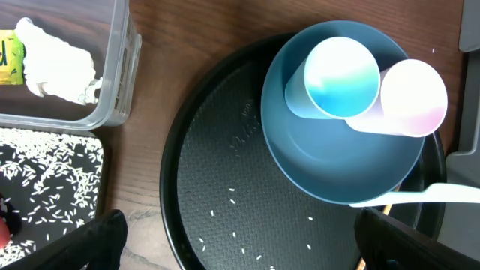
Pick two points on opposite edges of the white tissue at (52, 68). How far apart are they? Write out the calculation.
Physical size ≈ 5.9 cm
Edge pixels: (38, 95), (67, 43)
Size in pixels = √((67 − 38)² + (95 − 43)²) = 60 px
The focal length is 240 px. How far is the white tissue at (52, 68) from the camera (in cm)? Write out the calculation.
Depth = focal length × physical size ÷ size in pixels = 240 × 5.9 ÷ 60 = 23.6 cm
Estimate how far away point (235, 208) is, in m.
0.284
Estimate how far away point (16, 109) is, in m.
0.251
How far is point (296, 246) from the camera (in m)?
0.295
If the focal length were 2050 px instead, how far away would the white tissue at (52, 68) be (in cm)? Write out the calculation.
Depth = focal length × physical size ÷ size in pixels = 2050 × 5.9 ÷ 60 = 201.6 cm
